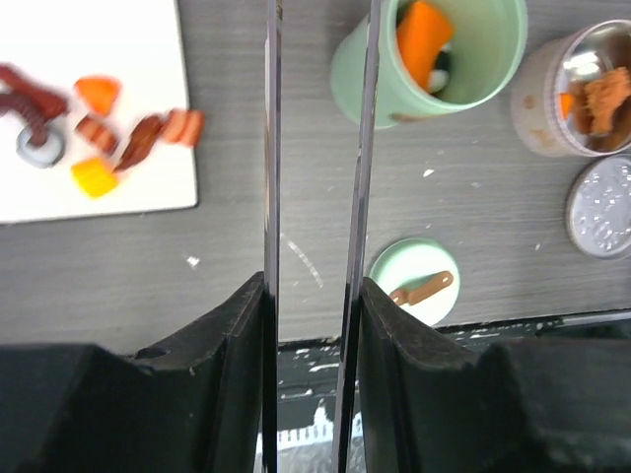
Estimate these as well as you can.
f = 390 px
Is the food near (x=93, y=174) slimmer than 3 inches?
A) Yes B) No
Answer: A)
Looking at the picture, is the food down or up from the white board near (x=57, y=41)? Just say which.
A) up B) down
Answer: B)
